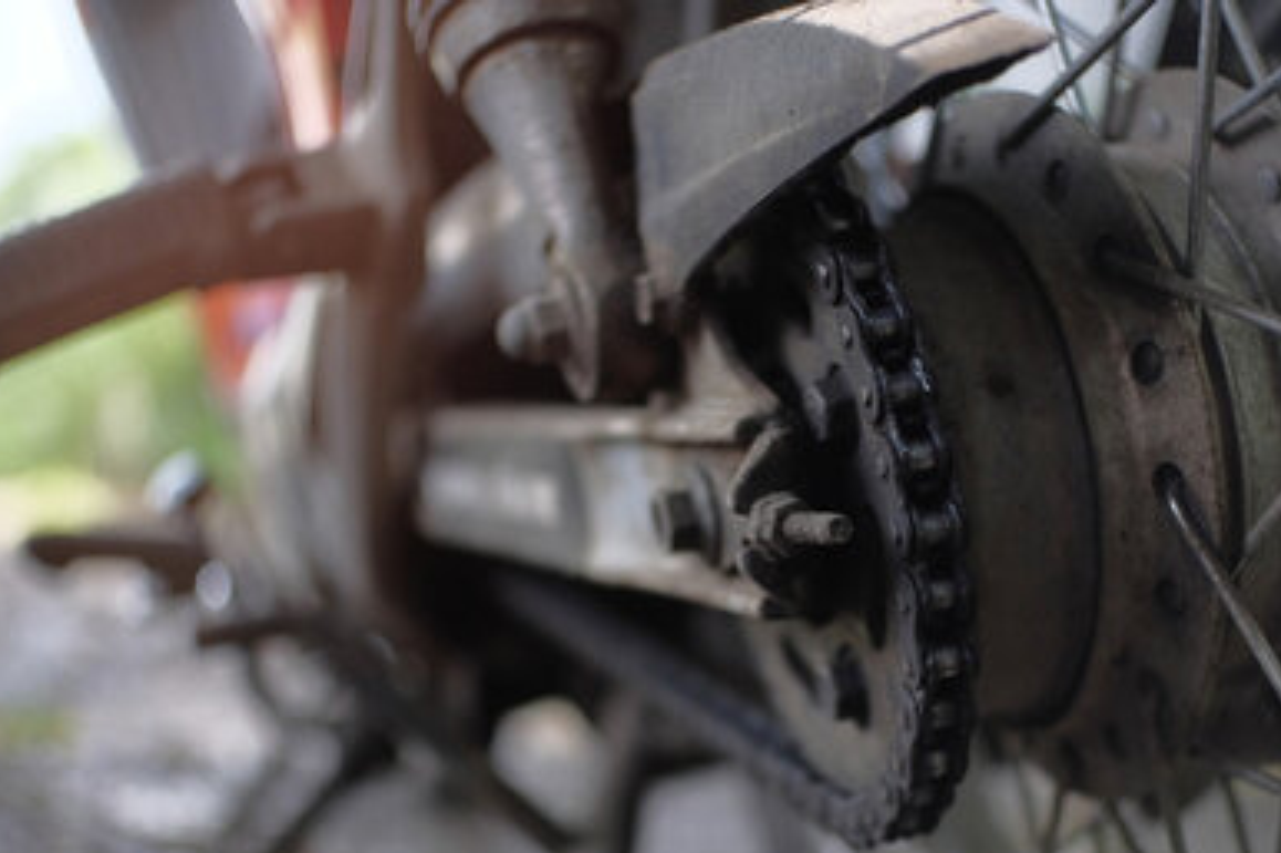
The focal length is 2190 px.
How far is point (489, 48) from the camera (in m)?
0.506
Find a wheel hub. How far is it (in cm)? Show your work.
Position in the image: (1143, 419)
Edges: (1076, 121), (1196, 778)
Apparent span = sqrt((1196 - 1076)^2 + (778 - 121)^2) = 668 px
True span: about 14.0 cm
Distance from the camera = focal length * true span / apparent span = 2190 * 14.0 / 668 = 45.9 cm
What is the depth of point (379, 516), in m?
0.693
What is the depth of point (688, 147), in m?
0.467
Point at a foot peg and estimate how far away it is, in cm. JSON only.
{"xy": [141, 253], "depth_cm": 58.3}
